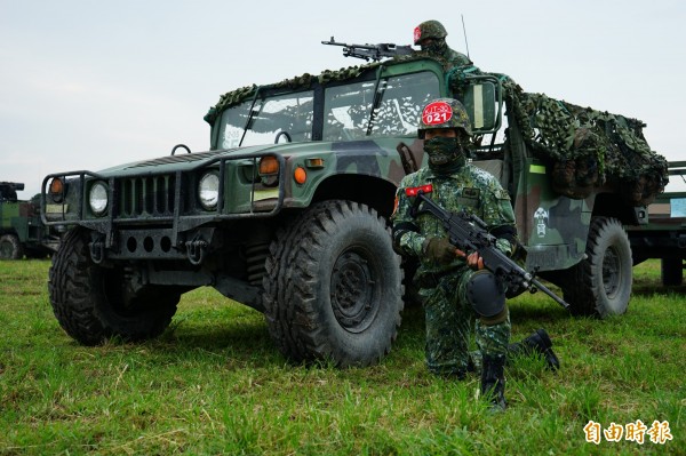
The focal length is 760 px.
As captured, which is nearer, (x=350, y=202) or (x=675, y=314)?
(x=350, y=202)

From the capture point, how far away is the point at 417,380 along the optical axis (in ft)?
13.1

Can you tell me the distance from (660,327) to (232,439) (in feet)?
14.1

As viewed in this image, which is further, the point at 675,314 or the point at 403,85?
the point at 675,314

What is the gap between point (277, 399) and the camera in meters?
3.46

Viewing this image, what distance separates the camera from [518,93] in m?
5.72

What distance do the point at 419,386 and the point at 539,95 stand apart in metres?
3.12

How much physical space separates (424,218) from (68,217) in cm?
247

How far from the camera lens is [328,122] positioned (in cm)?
551

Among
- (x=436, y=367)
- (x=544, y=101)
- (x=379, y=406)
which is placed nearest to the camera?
(x=379, y=406)

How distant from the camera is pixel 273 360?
4477 millimetres

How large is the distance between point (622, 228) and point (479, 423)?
4.97 meters

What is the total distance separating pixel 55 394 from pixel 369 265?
1.89 metres

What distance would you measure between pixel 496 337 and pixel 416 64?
247 cm

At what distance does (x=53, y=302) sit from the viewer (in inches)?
200

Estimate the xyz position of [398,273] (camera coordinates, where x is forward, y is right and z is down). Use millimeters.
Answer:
(4613, 336, 277)

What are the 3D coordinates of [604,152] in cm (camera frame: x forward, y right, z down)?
(641, 220, -64)

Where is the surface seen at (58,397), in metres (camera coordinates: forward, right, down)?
(3.53, -1.32, 0.78)

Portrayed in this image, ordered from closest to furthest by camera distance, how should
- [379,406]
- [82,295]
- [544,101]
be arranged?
[379,406] → [82,295] → [544,101]

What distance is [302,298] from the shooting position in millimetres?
4000

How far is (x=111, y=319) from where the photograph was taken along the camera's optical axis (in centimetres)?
513

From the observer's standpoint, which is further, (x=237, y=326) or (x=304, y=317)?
(x=237, y=326)

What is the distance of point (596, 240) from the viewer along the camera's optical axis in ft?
22.4
